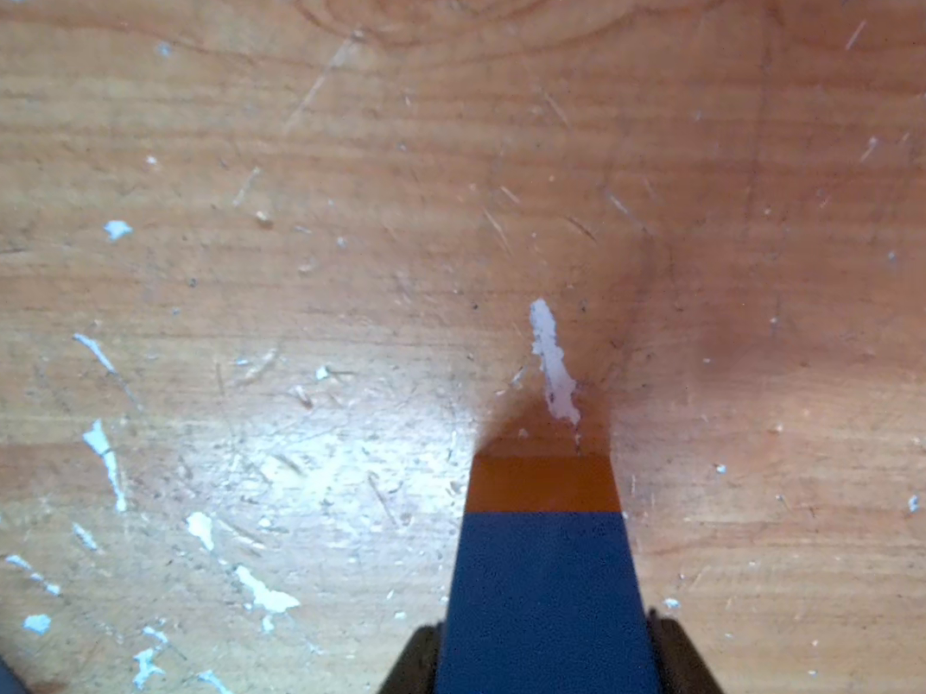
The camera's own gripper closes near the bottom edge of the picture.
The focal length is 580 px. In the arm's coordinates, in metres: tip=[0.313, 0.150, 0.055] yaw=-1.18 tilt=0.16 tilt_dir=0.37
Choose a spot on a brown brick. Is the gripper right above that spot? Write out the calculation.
Brown brick: at (540, 483)
Where the gripper would land: (550, 654)
Offset right in the picture ≈ -0.003 m
Offset up in the picture ≈ 0.010 m
Picture right, in the arm's axes = (cos(yaw), sin(yaw)) = (cos(-1.18), sin(-1.18)) = (0.381, -0.925)
Picture up, in the arm's axes = (-sin(yaw), cos(yaw)) = (0.925, 0.381)
Move = offset right × picture right + offset up × picture up = -0.003 × (0.381, -0.925) + 0.010 × (0.925, 0.381) = (0.008, 0.007) m
Goal = tip + move = (0.313, 0.150) + (0.008, 0.007) = (0.321, 0.157) m
Length of the move = √(0.008² + 0.007²) = 0.011 m
Lined up (within 0.02 m)? 0.011 < 0.02, so yes
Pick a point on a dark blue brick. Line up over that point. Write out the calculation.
Dark blue brick: at (544, 590)
Where the gripper would land: (550, 654)
Offset right in the picture ≈ -0.001 m
Offset up in the picture ≈ 0.008 m
Picture right, in the arm's axes = (cos(yaw), sin(yaw)) = (cos(-1.18), sin(-1.18)) = (0.381, -0.925)
Picture up, in the arm's axes = (-sin(yaw), cos(yaw)) = (0.925, 0.381)
Move = offset right × picture right + offset up × picture up = -0.001 × (0.381, -0.925) + 0.008 × (0.925, 0.381) = (0.007, 0.004) m
Goal = tip + move = (0.313, 0.150) + (0.007, 0.004) = (0.320, 0.154) m
Length of the move = √(0.007² + 0.004²) = 0.008 m
Already lined up (within 0.02 m)? 0.008 < 0.02, so yes
